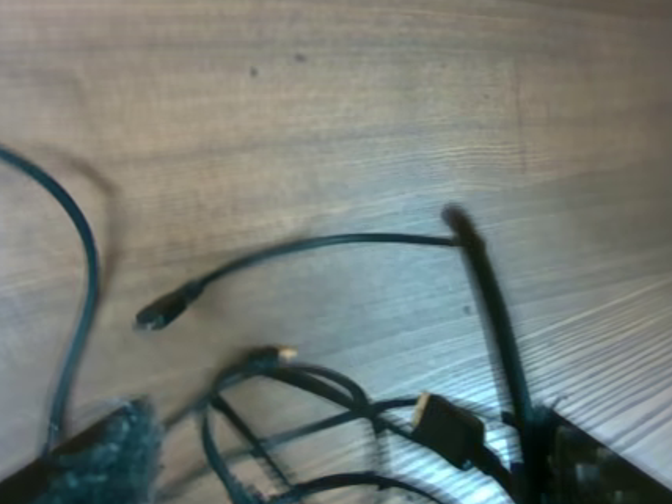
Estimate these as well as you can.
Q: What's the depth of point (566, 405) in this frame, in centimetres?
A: 42.4 centimetres
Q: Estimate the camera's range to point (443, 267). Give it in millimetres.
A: 366 millimetres
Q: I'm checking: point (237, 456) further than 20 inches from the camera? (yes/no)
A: no
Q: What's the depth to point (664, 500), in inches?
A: 2.4 inches
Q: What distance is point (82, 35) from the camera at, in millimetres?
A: 264 millimetres
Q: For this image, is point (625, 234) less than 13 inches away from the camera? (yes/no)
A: no
